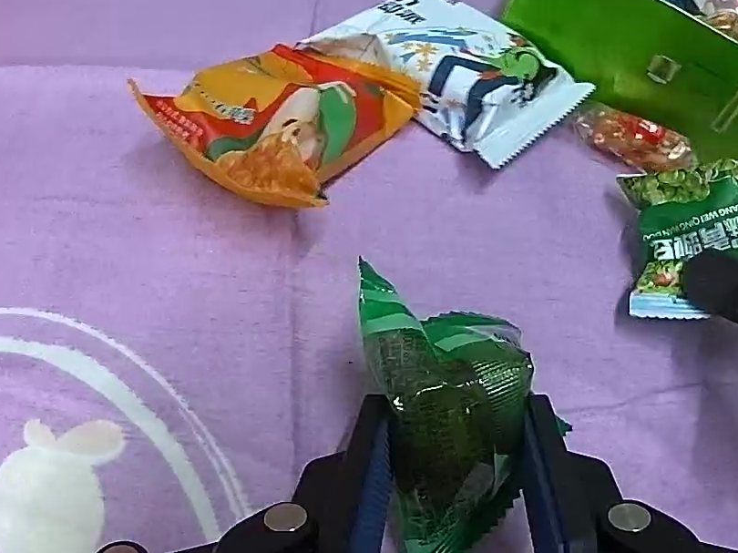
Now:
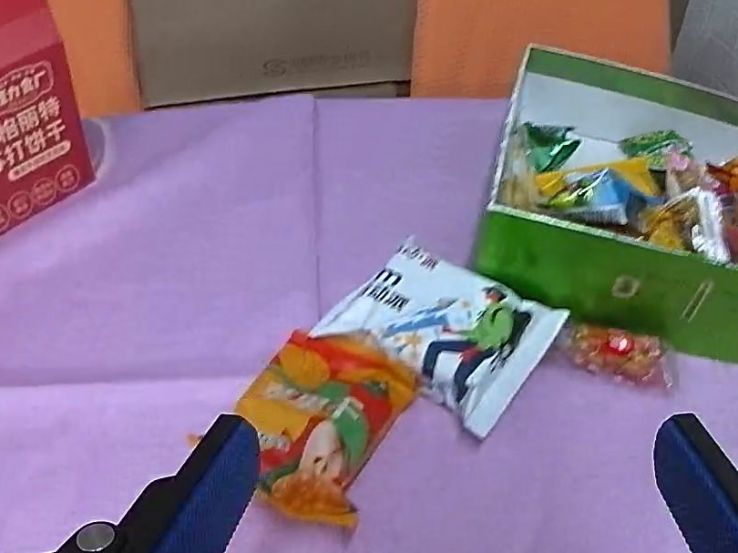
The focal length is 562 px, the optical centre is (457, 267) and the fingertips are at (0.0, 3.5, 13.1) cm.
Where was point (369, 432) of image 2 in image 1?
[354, 132]
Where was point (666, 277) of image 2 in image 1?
[708, 67]
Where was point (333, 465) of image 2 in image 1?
[305, 144]
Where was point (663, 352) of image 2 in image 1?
[691, 153]
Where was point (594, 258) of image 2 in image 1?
[633, 29]
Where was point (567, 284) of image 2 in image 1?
[592, 65]
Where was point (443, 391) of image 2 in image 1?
[449, 116]
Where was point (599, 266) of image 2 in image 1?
[633, 46]
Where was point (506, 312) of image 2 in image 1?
[531, 57]
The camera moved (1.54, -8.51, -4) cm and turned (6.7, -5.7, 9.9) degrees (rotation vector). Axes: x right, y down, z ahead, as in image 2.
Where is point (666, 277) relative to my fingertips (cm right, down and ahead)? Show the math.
Match in image 1: (708, 67)
Lens distortion: too large to triangulate
Depth ≈ 25.1 cm
Right of the camera ≈ 9.8 cm
Down from the camera ≈ 0.5 cm
From the fingertips = (right, down, depth) - fingertips = (9.8, 0.5, 25.1) - (0.0, 3.5, 13.1) = (9.8, -3.0, 12.0) cm
Between the fingers? no
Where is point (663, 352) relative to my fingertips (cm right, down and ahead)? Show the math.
Match in image 1: (691, 153)
Lens distortion: too large to triangulate
Depth ≈ 26.2 cm
Right of the camera ≈ 10.2 cm
Down from the camera ≈ 4.2 cm
From the fingertips = (right, down, depth) - fingertips = (10.2, 4.2, 26.2) - (0.0, 3.5, 13.1) = (10.2, 0.7, 13.1) cm
Between the fingers? no
